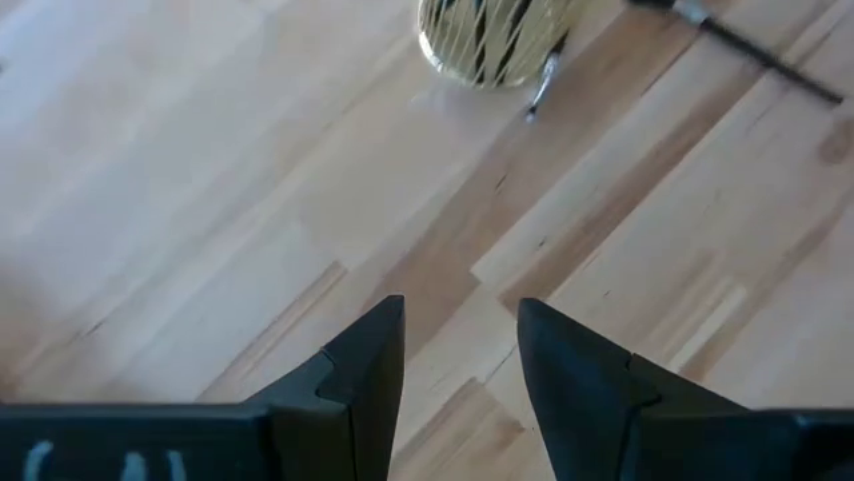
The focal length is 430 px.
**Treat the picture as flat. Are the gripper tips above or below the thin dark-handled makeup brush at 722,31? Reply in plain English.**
In the picture, the gripper tips are below the thin dark-handled makeup brush at 722,31.

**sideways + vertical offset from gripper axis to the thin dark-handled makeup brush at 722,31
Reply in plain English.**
You'd move 6.5 in right and 3.5 in up.

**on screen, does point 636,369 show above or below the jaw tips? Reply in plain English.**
Point 636,369 appears below the jaw tips in the photo.

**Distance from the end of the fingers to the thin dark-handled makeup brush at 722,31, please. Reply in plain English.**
I estimate 10.5 in.

